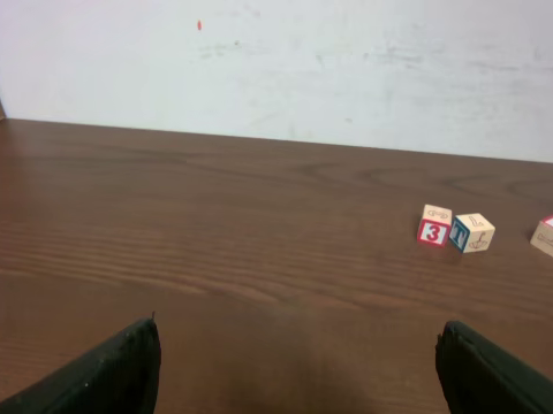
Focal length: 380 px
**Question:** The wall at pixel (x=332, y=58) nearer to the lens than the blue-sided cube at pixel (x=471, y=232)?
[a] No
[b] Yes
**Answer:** [a]

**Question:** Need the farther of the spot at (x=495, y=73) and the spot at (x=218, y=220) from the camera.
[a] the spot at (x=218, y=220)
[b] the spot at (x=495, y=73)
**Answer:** [b]

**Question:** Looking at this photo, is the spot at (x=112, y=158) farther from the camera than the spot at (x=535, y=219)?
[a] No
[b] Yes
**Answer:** [b]

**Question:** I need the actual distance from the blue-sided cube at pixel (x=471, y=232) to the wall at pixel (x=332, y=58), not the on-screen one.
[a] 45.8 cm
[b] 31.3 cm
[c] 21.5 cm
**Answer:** [b]

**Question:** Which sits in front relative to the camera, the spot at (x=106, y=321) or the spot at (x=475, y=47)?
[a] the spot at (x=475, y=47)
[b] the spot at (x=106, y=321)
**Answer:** [b]

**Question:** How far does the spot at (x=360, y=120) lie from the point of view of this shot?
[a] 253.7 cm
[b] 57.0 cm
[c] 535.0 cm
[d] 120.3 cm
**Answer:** [b]

